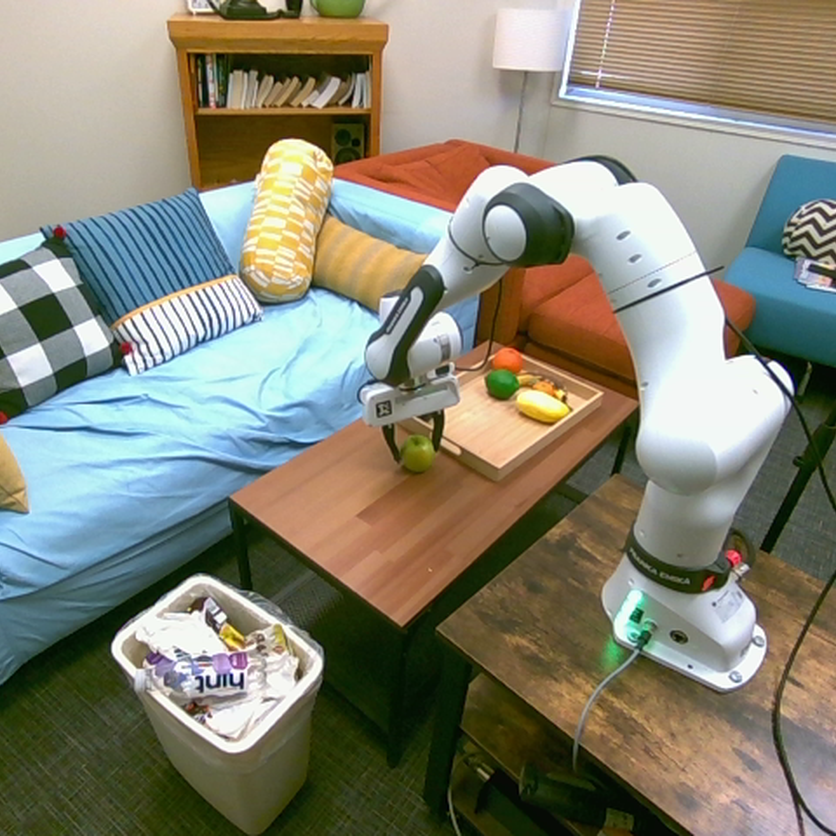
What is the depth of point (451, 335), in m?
1.197
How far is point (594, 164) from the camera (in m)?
0.865
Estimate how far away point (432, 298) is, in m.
1.039
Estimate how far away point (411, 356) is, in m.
1.142
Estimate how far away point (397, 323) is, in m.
1.107
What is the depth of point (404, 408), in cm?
134.8
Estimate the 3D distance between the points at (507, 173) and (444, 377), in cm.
48.1
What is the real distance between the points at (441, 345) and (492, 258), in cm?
23.1
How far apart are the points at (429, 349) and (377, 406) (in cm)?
20.0
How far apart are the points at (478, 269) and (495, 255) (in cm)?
3.5
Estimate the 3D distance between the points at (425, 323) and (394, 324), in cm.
6.2
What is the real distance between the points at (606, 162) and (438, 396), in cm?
58.2
